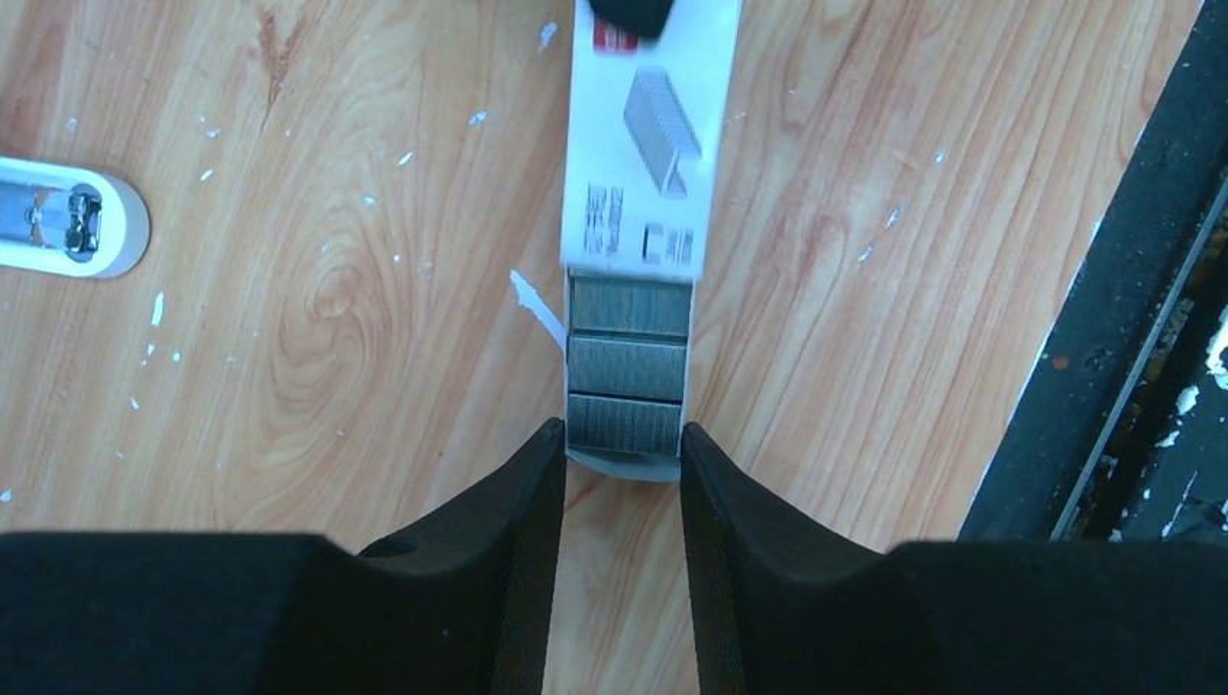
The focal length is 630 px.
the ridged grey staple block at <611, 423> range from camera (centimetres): 14.0
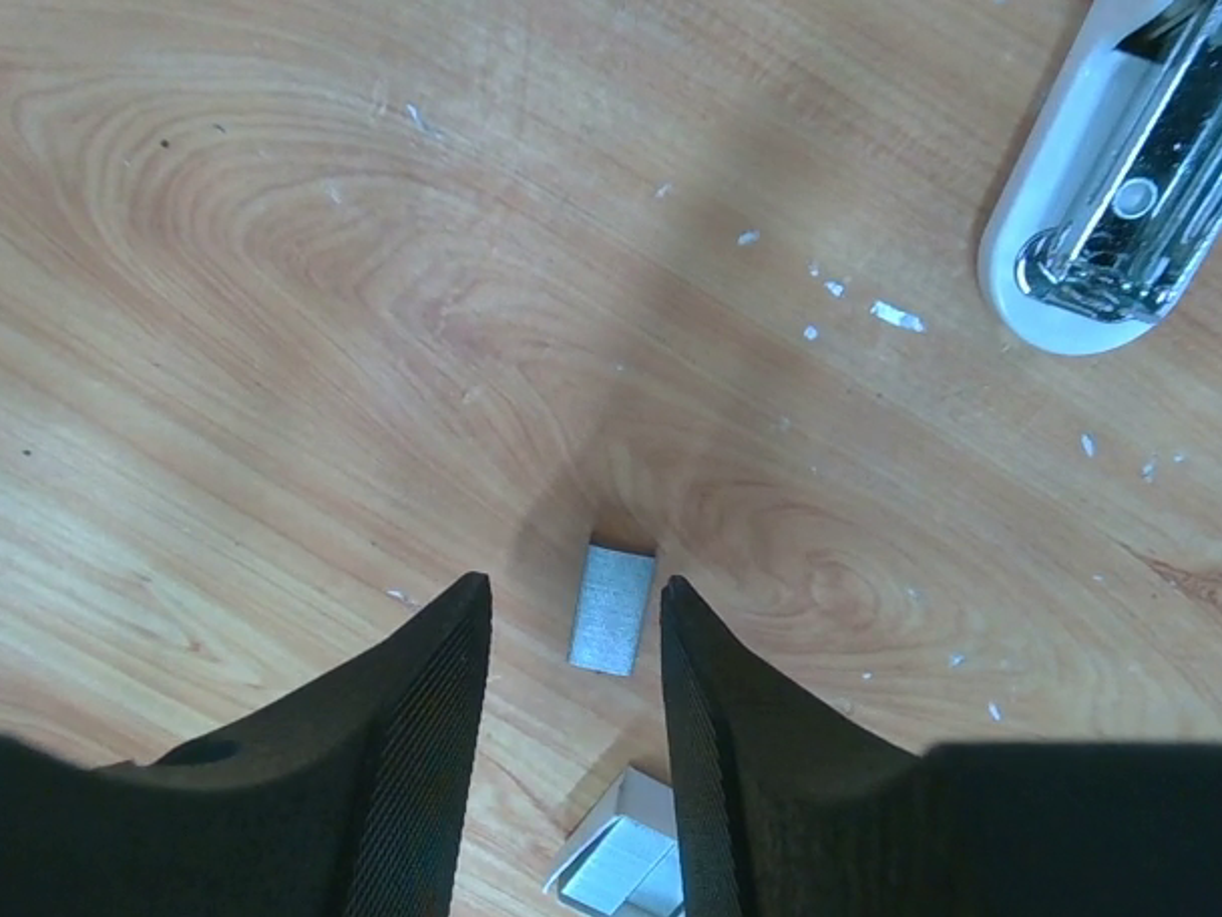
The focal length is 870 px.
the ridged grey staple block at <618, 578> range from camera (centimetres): 15.6
